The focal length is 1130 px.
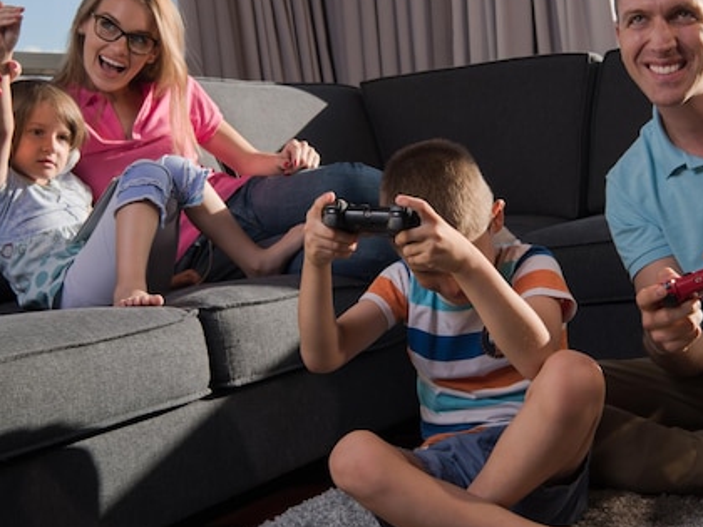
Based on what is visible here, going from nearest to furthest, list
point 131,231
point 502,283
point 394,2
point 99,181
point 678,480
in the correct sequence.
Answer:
point 502,283
point 678,480
point 131,231
point 99,181
point 394,2

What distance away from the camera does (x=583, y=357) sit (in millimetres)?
1311

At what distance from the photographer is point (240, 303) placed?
71.6 inches

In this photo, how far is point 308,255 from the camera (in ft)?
4.52

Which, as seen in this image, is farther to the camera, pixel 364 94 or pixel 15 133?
pixel 364 94

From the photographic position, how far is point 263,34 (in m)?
4.05

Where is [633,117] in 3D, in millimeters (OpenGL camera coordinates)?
(670, 346, -2636)

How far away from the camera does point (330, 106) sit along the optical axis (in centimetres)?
299

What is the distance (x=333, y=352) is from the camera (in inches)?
57.1

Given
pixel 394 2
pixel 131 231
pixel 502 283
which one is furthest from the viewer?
pixel 394 2

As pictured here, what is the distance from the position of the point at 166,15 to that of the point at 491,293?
1.29m

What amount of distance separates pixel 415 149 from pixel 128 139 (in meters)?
1.05

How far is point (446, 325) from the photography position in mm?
1471

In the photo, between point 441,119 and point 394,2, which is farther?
point 394,2

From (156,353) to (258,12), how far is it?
2.62 m

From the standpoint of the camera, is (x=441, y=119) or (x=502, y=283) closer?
(x=502, y=283)

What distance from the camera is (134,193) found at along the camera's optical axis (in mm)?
1973

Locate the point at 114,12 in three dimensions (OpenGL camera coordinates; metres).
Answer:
(-0.48, 0.51, -2.30)

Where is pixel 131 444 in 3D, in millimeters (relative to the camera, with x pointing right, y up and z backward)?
(-311, -256, -1618)

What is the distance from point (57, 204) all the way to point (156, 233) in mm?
236

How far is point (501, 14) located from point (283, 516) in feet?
8.02

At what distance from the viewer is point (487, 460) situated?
1.35 meters

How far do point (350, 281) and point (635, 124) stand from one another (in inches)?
37.0
